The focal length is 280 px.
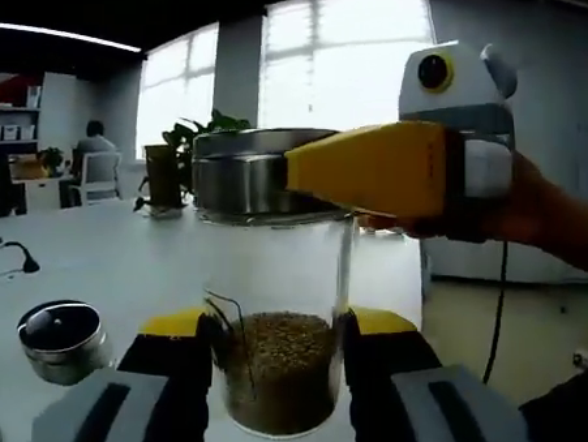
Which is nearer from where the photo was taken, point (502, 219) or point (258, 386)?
point (258, 386)

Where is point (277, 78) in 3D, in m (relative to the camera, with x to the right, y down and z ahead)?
(-0.159, -1.404, 2.463)

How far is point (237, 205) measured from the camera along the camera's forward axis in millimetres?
74

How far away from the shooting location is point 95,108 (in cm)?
382.2

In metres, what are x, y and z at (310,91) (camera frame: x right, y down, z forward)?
(0.168, -1.189, 2.343)

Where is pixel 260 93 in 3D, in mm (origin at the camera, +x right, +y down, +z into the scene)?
(-332, -1267, 2511)

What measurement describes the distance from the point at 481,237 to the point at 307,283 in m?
0.148

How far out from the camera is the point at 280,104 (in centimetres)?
250.3

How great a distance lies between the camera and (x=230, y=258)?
0.253 ft

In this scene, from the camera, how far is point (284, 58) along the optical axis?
7.809ft

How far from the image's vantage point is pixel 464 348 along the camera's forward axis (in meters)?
1.175

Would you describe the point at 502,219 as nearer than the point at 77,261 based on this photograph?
Yes

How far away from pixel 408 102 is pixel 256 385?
0.175m

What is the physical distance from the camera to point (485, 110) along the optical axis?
112 millimetres

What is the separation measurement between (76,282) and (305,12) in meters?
2.894

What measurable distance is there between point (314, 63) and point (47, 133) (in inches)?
171.52

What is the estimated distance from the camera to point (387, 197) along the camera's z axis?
0.200 ft

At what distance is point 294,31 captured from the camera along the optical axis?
2275 mm

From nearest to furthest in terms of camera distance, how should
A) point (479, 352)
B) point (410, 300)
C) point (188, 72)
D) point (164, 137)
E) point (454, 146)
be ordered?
point (454, 146) < point (410, 300) < point (164, 137) < point (479, 352) < point (188, 72)

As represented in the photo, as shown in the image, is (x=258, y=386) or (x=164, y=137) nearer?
(x=258, y=386)

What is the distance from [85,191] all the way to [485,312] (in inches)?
132.76

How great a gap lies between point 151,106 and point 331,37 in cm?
277.2

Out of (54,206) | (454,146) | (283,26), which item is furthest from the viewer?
(283,26)
